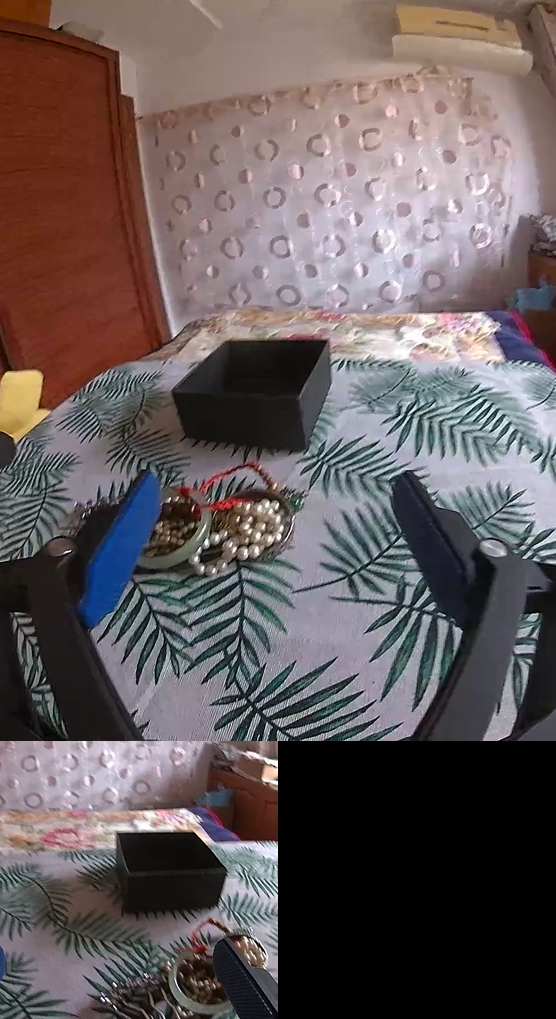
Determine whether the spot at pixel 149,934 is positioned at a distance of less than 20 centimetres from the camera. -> Nope
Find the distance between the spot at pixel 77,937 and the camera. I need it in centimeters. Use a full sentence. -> The spot at pixel 77,937 lies at roughly 27.7 centimetres from the camera.
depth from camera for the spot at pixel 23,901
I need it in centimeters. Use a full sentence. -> Along the camera's viewing axis, the spot at pixel 23,901 is 32.0 centimetres out.
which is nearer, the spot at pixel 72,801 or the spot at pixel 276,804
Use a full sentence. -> Comparing how far the spot at pixel 72,801 and the spot at pixel 276,804 are from the camera, the nearer is the spot at pixel 276,804.
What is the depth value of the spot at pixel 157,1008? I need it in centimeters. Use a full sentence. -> In this image, the depth of the spot at pixel 157,1008 is roughly 21.0 centimetres.
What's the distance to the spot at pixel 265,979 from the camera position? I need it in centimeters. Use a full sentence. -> Along the camera's viewing axis, the spot at pixel 265,979 is 8.1 centimetres out.
